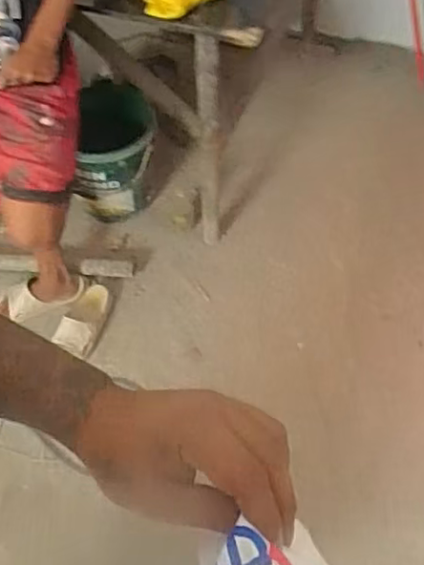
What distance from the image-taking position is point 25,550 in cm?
142.2

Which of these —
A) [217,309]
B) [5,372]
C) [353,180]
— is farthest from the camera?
[353,180]

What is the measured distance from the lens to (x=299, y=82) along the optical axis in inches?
86.63

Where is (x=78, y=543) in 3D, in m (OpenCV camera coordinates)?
(-0.300, 0.583, 1.415)

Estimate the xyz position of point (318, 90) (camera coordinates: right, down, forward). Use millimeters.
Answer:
(388, -707, 2197)

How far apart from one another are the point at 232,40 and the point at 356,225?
93.9 cm

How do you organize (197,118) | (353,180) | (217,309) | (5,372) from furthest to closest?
(353,180), (217,309), (197,118), (5,372)

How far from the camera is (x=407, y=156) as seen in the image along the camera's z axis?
6.957ft

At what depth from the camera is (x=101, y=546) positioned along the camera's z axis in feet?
4.609

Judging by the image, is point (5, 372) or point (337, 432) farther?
point (337, 432)

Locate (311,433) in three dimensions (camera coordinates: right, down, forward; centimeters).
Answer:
(24.3, 36.5, 152.6)

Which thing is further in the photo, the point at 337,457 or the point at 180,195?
the point at 180,195

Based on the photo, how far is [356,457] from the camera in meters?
1.490

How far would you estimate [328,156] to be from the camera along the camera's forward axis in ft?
6.854

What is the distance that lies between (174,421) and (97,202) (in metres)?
1.555

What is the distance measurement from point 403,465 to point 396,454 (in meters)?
0.027

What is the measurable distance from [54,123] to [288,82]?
1284 mm

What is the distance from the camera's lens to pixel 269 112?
2159 millimetres

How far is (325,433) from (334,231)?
2.226ft

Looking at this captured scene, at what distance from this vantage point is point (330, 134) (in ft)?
6.957

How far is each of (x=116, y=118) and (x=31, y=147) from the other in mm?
703

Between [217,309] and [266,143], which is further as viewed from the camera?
[266,143]

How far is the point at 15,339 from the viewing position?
1.356 ft
